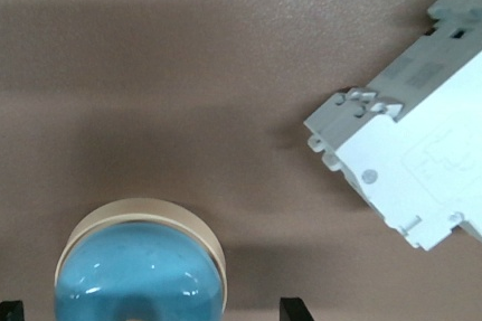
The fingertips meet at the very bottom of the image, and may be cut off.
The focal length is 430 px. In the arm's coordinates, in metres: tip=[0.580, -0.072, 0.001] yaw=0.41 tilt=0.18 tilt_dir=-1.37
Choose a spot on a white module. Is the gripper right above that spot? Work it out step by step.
White module: pixel (432, 141)
Spot straight below the gripper: (151, 306)
Offset right in the picture ~ 0.080 m
Offset up in the picture ~ 0.072 m
Picture right, in the arm's axes = (cos(yaw), sin(yaw)) = (cos(0.41), sin(0.41)) = (0.917, 0.399)
Picture up, in the arm's axes = (-sin(yaw), cos(yaw)) = (-0.399, 0.917)
Move = offset right * picture right + offset up * picture up = 0.080 * (0.917, 0.399) + 0.072 * (-0.399, 0.917) = (0.045, 0.098) m
New position = tip + move = (0.580, -0.072) + (0.045, 0.098) = (0.625, 0.026) m
Length of the move = sqrt(0.045**2 + 0.098**2) = 0.108 m
Lined up (within 0.02 m)? 0.108 >= 0.02, so no
